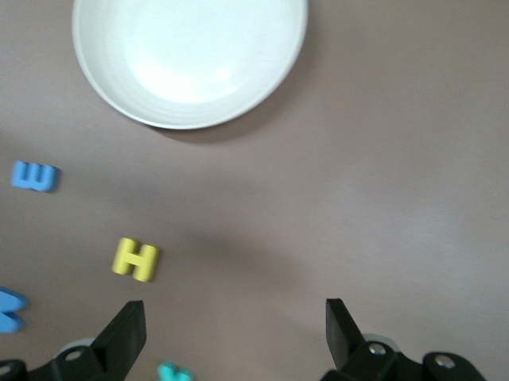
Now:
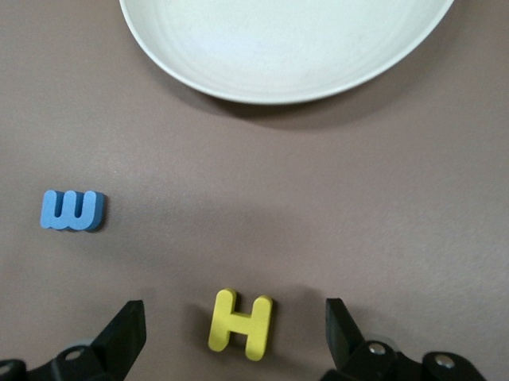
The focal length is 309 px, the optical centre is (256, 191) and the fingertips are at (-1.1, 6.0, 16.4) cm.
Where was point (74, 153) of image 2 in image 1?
[36, 137]
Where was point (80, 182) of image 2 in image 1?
[40, 157]
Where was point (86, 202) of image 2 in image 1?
[45, 172]
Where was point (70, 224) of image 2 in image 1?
[33, 186]
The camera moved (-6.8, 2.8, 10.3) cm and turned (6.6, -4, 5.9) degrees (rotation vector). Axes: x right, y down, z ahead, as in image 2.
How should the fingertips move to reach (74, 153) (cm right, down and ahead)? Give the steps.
Match in image 1: (36, 137)
Lens distortion: small
Without the rotation = (36, 137) rotated by (-6.6, 4, -5.9) degrees = (66, 195)
Parallax in y = 195 - 153 = 42 px
Pixels from centre = 195 - 191 = 4 px
Depth = (focal length * move down - pixels from centre * move ahead) / parallax = (309 * 2.8 - 4 * 10.3) / 42 = (865.2 - 41.2) / 42 = 824 / 42 = 19.6 cm
Right of the camera ~ -11.7 cm
Down from the camera ~ -2.5 cm
Offset = (right, down, depth) - fingertips = (-11.7, -2.5, 19.6) - (-1.1, 6.0, 16.4) = (-10.6, -8.5, 3.2) cm
Between the fingers? no
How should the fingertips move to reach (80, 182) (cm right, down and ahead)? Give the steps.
Match in image 1: (40, 157)
Lens distortion: small
Without the rotation = (40, 157) rotated by (-6.6, 4, -5.9) degrees = (71, 214)
Parallax in y = 214 - 182 = 32 px
Pixels from centre = 214 - 191 = 23 px
Depth = (focal length * move down - pixels from centre * move ahead) / parallax = (309 * 2.8 - 23 * 10.3) / 32 = (865.2 - 236.9) / 32 = 628.3 / 32 = 19.6 cm
Right of the camera = (x - centre x) * depth / focal length = (80 - 256) * 19.6 / 309 = -11.2 cm
Down from the camera = (y - centre y) * depth / focal length = (182 - 191) * 19.6 / 309 = -0.6 cm
Offset = (right, down, depth) - fingertips = (-11.2, -0.6, 19.6) - (-1.1, 6.0, 16.4) = (-10.1, -6.6, 3.2) cm
Between the fingers? no
